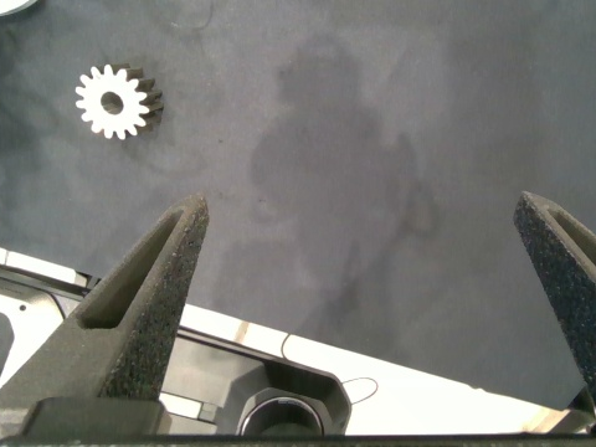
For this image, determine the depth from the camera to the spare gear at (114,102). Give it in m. Depth: 0.296 m.
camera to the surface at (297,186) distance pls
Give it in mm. That's 333 mm.
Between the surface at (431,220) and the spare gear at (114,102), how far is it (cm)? I'd say 26.2 cm.
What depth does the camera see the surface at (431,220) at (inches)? The surface at (431,220) sits about 13.3 in away.
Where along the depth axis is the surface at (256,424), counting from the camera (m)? 0.434 m or so.
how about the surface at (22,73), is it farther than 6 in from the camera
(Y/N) Y
